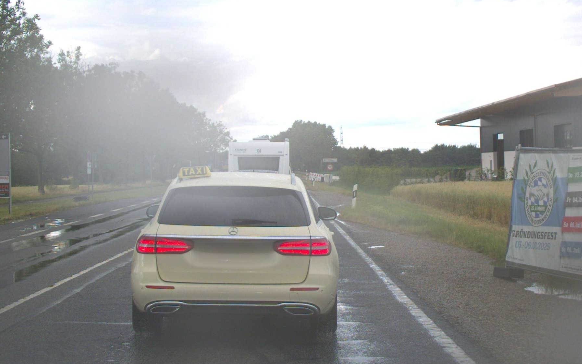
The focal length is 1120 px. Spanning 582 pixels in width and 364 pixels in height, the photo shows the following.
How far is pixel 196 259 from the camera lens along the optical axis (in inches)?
353

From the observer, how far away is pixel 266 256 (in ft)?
29.7

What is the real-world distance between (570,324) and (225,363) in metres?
4.68

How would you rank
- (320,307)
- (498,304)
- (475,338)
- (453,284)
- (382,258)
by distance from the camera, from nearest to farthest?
(320,307)
(475,338)
(498,304)
(453,284)
(382,258)

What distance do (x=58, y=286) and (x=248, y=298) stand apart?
6045 millimetres

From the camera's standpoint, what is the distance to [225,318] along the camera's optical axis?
28.9ft

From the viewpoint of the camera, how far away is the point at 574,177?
15716 millimetres

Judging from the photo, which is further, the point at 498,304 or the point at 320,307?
the point at 498,304

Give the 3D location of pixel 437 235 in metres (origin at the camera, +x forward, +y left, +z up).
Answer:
(26.37, -3.46, -1.25)

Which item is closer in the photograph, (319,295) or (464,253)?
(319,295)

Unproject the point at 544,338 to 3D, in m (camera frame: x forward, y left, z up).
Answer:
(10.55, -2.39, -1.47)

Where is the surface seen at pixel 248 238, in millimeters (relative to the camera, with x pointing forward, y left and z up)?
(8963, 343, -452)

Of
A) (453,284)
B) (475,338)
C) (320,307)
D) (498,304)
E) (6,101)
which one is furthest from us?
(6,101)

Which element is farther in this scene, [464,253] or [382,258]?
[464,253]

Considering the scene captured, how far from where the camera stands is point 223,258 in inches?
354

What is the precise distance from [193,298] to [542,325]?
169 inches

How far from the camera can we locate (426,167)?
71.0m

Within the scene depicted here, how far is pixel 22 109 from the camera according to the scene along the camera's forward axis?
56.7m

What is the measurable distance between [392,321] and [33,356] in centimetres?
376

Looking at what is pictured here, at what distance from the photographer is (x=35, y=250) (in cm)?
2176

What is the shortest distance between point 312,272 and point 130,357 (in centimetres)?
160

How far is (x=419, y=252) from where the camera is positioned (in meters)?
21.2

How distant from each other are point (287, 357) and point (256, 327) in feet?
1.15
